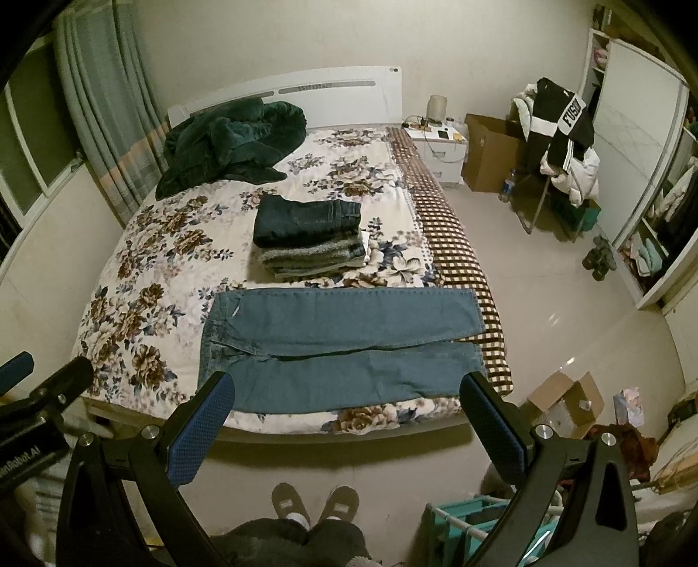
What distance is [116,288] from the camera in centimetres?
90.2

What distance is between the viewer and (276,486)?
2.892 feet

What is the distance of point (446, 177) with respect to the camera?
1.858m

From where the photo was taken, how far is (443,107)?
1604 mm

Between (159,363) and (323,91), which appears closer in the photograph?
(159,363)

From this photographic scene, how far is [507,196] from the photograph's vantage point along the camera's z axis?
6.028ft

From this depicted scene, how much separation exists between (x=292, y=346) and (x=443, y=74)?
2123 millimetres

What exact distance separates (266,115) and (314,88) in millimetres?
428

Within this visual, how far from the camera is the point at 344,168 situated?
1290 mm

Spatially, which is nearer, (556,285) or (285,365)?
(285,365)

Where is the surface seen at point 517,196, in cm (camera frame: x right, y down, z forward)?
(146.0, -85.3, 183.4)

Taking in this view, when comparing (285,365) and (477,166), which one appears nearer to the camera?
(285,365)

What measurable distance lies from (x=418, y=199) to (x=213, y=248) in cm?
88.8

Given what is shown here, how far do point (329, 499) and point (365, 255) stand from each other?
961 millimetres

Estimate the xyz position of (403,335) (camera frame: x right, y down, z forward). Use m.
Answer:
(0.164, 0.112, 0.752)

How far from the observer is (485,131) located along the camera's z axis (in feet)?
4.924

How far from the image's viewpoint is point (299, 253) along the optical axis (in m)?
0.798
